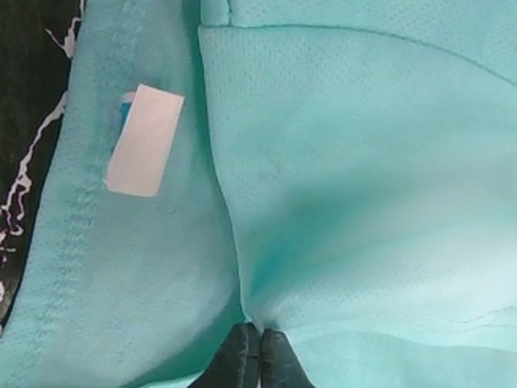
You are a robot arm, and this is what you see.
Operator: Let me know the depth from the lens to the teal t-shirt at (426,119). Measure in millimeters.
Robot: The depth of the teal t-shirt at (426,119) is 170 millimetres.
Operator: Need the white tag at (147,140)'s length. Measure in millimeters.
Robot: The longest side of the white tag at (147,140) is approximately 26 millimetres.
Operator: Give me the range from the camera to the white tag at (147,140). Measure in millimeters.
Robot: The white tag at (147,140) lies at roughly 149 millimetres from the camera.
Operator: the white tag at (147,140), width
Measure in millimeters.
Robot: The estimated width of the white tag at (147,140) is 12 millimetres.
